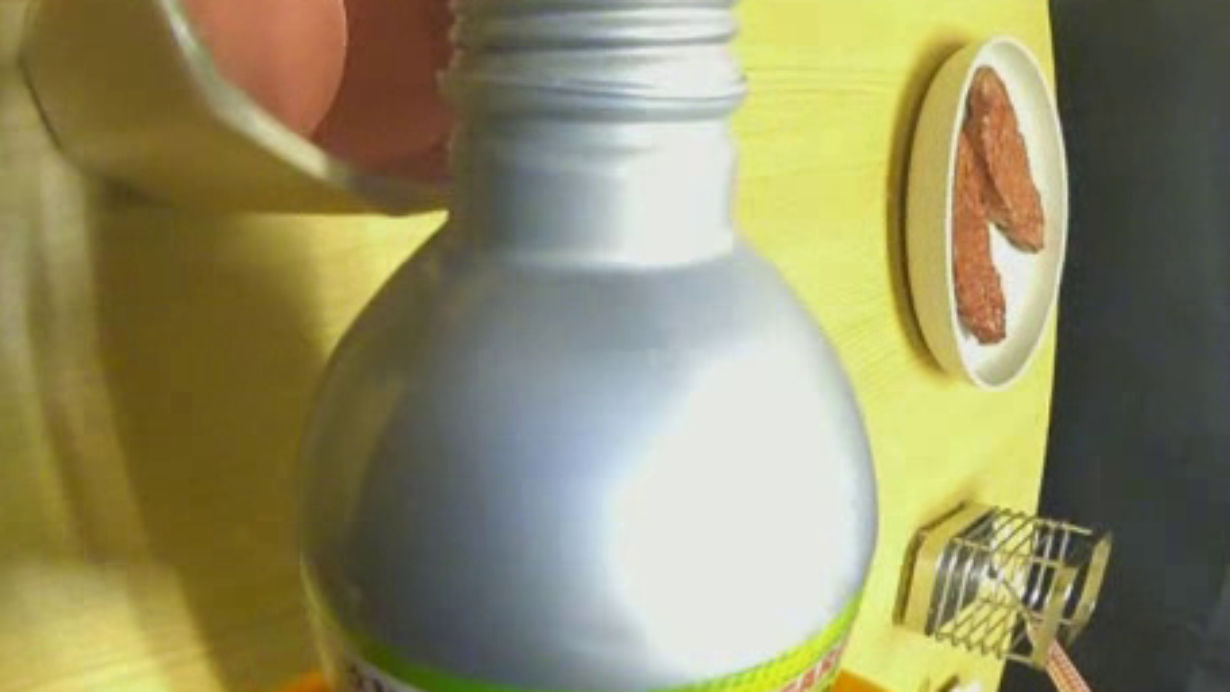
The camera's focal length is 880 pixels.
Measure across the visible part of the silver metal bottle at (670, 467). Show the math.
Actual size ≈ 5.7 cm
Endpoints: (306, 467), (871, 467)
Size in the image = 871 - 306 = 565 px
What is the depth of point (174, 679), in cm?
19.3
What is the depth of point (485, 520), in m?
0.074
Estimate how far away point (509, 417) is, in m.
0.075
